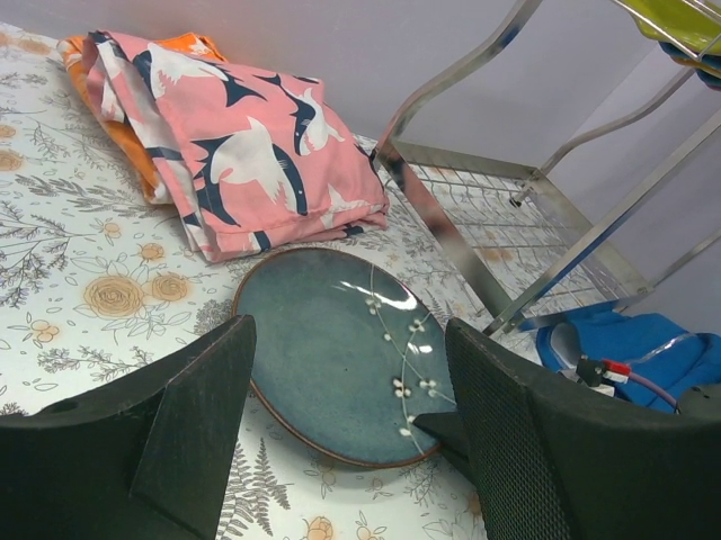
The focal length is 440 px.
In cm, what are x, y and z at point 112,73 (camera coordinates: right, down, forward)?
(-22.0, -18.4, 40.1)

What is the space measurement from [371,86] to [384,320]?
1.411 feet

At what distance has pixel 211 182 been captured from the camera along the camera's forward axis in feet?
1.300

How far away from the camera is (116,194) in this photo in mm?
392

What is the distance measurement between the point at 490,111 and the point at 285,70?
37.5 cm

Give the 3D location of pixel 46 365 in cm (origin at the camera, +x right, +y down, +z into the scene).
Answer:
(-19.1, 5.7, 27.3)

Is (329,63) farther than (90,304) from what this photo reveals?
Yes

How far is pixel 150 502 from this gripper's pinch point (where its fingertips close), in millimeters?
84

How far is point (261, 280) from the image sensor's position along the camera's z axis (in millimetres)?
373

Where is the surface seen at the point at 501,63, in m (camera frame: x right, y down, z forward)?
(0.247, -0.347, 0.721)

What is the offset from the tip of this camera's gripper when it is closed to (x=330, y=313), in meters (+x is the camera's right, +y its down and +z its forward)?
(-0.018, 0.018, 0.260)

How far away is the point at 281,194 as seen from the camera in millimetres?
432

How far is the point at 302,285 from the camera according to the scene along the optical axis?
40.7cm

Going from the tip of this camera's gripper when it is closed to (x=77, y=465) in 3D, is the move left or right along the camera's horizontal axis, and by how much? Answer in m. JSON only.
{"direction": "left", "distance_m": 0.033}

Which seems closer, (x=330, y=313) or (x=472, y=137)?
(x=330, y=313)

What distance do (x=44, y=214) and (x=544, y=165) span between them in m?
0.739

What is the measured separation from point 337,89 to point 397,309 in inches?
15.98

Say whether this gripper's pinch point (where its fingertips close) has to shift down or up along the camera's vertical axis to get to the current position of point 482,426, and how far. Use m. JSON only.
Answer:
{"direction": "down", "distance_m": 0.019}

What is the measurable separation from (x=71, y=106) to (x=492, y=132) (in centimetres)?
67.4

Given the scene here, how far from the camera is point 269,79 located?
0.502 meters

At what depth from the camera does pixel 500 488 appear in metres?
0.094

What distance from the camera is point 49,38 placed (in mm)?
498

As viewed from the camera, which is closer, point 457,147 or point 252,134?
point 252,134

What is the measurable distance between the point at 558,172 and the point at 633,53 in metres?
0.234

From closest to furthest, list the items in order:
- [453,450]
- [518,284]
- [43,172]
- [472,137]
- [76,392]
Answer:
[76,392] → [453,450] → [43,172] → [518,284] → [472,137]

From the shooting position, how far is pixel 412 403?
1.235 feet

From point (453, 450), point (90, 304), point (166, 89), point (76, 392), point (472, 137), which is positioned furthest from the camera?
point (472, 137)
